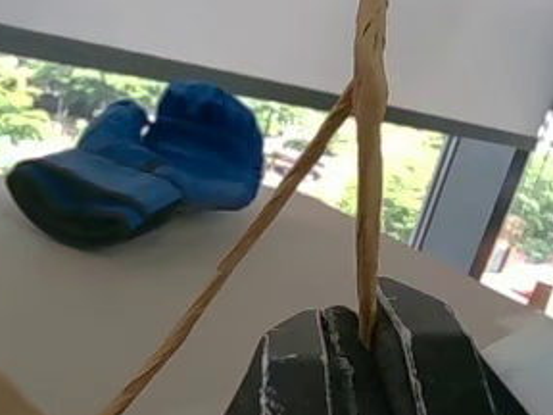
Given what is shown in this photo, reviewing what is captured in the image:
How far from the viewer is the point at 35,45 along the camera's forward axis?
0.813 m

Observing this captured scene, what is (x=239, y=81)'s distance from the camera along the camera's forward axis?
1.001 m

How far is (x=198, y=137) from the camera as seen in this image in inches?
29.25

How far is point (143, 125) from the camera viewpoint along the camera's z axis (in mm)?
755

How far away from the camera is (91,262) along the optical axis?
0.543 meters

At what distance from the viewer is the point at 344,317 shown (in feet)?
0.283

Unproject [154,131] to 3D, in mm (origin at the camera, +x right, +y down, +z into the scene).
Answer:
(-119, -74, 754)

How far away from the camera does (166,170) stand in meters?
0.644

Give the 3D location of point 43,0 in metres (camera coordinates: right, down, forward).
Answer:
(-0.240, -0.212, 0.803)

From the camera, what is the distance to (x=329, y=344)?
7.8cm

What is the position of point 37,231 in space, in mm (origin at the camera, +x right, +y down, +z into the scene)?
(-179, 18, 571)

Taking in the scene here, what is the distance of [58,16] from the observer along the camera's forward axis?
820 millimetres
